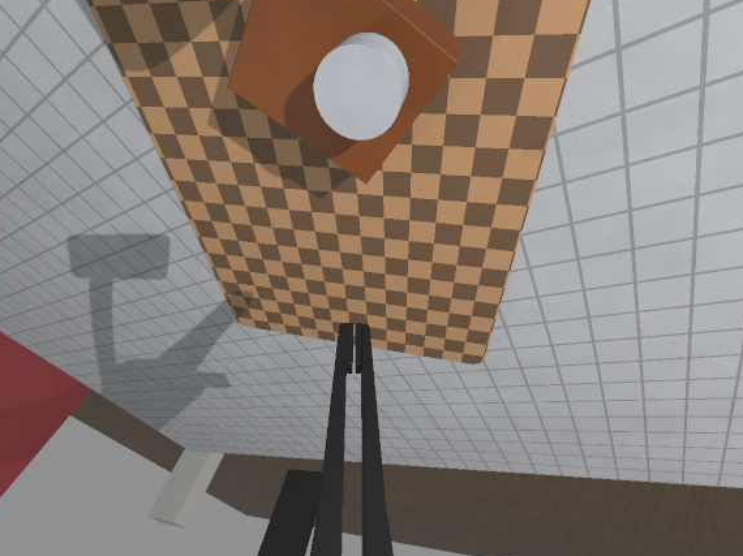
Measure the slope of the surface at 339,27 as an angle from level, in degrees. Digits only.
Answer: 0
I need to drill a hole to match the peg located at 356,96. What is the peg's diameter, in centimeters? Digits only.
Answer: 3
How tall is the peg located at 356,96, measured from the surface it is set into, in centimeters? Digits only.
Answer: 2
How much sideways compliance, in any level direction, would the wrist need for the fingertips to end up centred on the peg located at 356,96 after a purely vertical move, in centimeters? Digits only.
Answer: 7
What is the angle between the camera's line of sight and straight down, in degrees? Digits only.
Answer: 46
